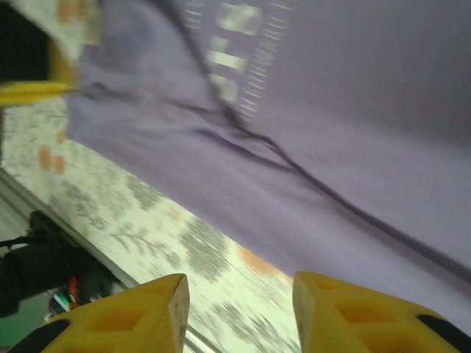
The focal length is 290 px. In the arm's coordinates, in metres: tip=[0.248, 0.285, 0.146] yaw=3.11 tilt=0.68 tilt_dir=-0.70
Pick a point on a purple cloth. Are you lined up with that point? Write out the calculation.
Purple cloth: at (357, 86)
Spot straight below the gripper: (337, 219)
Error right in the picture: about 0.014 m
Error up in the picture: about 0.090 m
Picture right, in the arm's axes = (cos(yaw), sin(yaw)) = (cos(3.11), sin(3.11)) = (-1.000, 0.032)
Picture up, in the arm's axes = (-sin(yaw), cos(yaw)) = (-0.032, -1.000)
Move = error right * picture right + error up * picture up = 0.014 * (-1.000, 0.032) + 0.090 * (-0.032, -1.000) = (-0.017, -0.090) m
Target = tip + move = (0.248, 0.285) + (-0.017, -0.090) = (0.231, 0.195) m
Distance to move = sqrt((-0.017)^2 + (-0.090)^2) = 0.092 m
Lined up (within 0.02 m)? 0.092 >= 0.02, so no
